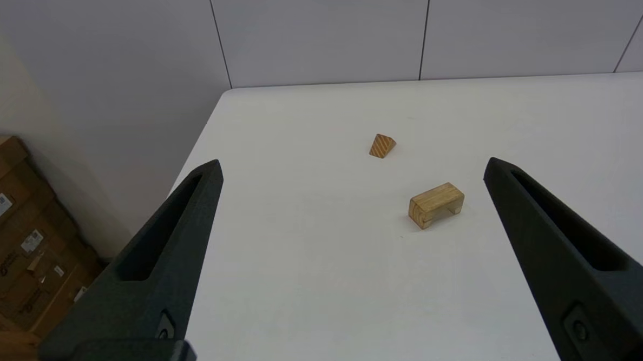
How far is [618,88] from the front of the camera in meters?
0.66

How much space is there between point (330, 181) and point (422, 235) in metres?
0.15

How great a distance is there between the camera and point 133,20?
671mm

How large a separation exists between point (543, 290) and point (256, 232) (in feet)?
1.22

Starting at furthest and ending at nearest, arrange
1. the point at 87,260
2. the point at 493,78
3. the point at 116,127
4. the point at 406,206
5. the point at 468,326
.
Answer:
1. the point at 87,260
2. the point at 116,127
3. the point at 493,78
4. the point at 406,206
5. the point at 468,326

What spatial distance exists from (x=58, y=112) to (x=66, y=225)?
0.48 meters

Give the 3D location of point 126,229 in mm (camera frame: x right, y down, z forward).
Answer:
(-641, 164, 1166)

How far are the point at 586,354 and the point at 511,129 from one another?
0.58 m

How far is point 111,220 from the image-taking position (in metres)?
1.14

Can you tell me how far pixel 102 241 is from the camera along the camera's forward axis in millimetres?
1217

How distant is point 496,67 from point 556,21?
12.6 cm

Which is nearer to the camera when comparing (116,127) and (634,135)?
(634,135)

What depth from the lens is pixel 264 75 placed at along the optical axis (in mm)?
737

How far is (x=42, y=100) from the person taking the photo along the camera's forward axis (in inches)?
33.58

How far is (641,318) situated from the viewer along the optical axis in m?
0.06

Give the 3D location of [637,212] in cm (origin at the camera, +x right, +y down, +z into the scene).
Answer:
(39.7, 4.0, 42.0)

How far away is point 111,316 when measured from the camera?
0.07 metres

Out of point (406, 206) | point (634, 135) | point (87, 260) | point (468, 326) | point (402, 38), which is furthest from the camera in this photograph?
point (87, 260)

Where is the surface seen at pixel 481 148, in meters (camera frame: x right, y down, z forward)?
(0.252, -0.050, 0.537)

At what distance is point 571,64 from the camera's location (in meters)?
0.70

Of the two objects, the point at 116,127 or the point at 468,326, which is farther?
the point at 116,127

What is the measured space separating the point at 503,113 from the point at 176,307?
0.66 m

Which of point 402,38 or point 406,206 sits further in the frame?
point 402,38
